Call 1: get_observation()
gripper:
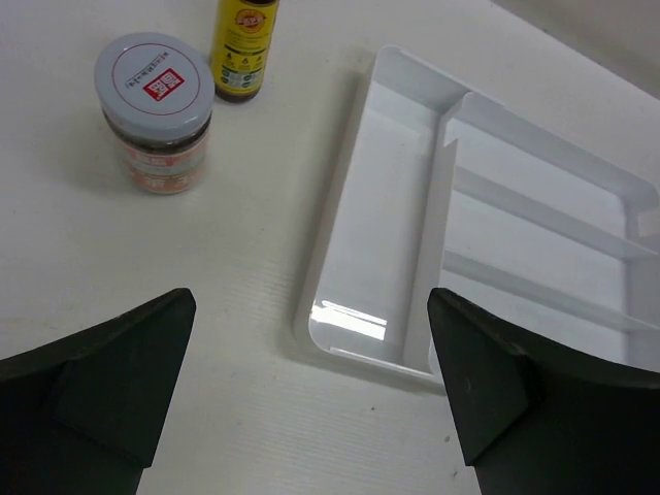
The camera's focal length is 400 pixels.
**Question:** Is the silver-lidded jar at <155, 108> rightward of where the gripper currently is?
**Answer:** Nope.

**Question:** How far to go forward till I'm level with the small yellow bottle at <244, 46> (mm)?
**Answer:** The forward distance from the fingertips along the gripper's pointing direction to the small yellow bottle at <244, 46> is 201 mm.

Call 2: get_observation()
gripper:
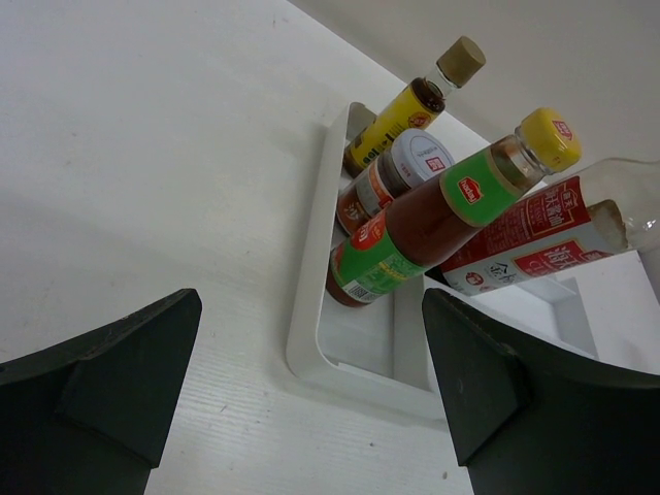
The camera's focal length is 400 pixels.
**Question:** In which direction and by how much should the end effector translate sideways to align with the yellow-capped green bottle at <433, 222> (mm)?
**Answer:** The left/right gap between the gripper fingers and the yellow-capped green bottle at <433, 222> measures 72 mm to the right.

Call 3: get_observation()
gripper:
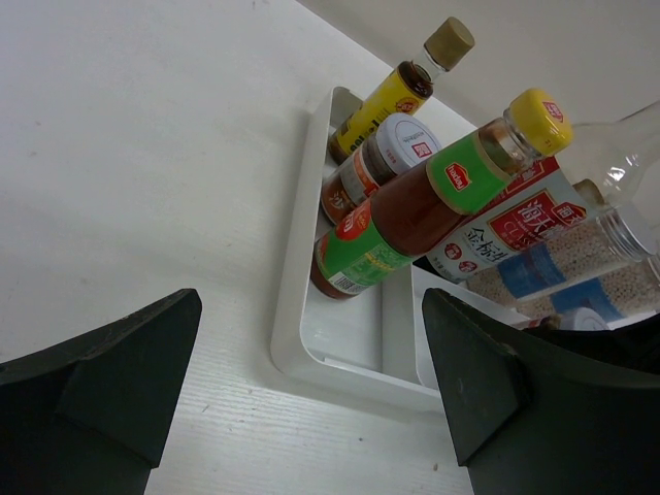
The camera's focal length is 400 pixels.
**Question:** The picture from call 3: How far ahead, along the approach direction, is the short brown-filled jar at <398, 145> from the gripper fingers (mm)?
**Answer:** Looking down the gripper's axis, the fingertips are behind the short brown-filled jar at <398, 145> by 158 mm.

